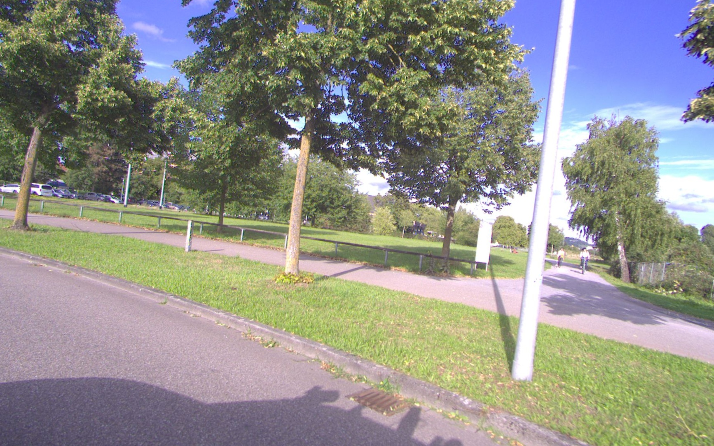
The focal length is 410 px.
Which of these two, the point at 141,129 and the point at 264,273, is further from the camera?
the point at 141,129

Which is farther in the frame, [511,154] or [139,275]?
[511,154]

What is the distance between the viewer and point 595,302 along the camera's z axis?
11210mm

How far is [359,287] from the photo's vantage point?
9.22m

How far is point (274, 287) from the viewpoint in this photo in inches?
310

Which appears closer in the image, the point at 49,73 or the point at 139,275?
the point at 139,275

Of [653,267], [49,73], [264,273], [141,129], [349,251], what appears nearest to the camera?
[264,273]

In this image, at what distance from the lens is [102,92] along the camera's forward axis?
1201 centimetres

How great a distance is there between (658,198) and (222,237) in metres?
28.5

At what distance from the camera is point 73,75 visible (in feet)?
40.8

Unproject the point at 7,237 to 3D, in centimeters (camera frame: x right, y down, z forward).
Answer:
(-902, 37, 1083)

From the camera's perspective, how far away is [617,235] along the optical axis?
28719 millimetres

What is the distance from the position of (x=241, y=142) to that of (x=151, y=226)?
550 inches

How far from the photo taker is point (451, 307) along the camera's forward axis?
829 cm

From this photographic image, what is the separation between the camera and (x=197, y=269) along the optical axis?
32.2 feet

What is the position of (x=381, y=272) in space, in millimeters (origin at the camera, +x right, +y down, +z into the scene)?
(778, 1524, 12857)

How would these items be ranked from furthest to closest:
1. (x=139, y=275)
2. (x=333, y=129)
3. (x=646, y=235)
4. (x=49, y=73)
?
(x=646, y=235) → (x=49, y=73) → (x=333, y=129) → (x=139, y=275)

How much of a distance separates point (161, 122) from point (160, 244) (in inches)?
150

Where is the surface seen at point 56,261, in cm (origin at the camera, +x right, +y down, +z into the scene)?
(-593, 74, 823)

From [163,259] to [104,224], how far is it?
35.9 feet

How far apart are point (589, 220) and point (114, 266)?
34034mm

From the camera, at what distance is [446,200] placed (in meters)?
14.2

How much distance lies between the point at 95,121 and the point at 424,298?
429 inches
